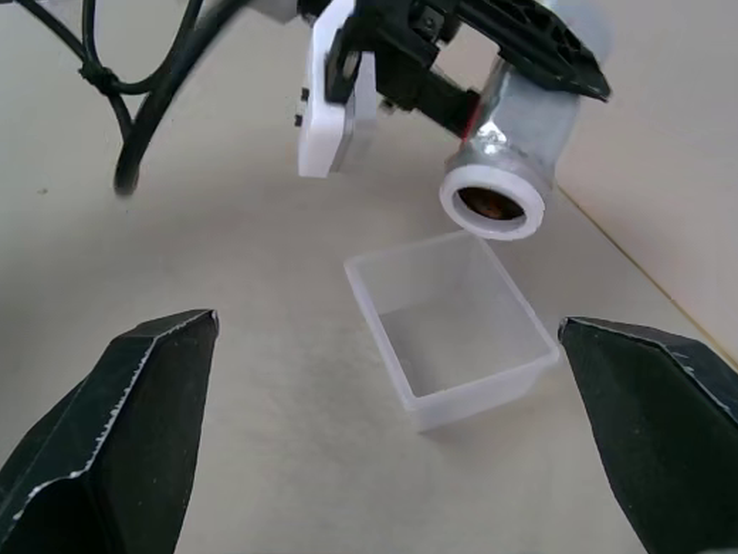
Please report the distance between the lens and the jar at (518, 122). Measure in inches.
Maybe 8.8 inches.
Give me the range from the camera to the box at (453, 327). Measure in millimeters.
The depth is 299 millimeters.
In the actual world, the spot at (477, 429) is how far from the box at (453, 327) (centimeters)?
I get 5.7 centimeters.
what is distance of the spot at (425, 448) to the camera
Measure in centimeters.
It's 25.9 centimeters away.
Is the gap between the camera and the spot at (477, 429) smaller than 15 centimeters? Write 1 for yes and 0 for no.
0
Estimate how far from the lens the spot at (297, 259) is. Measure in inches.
I'd estimate 13.0 inches.
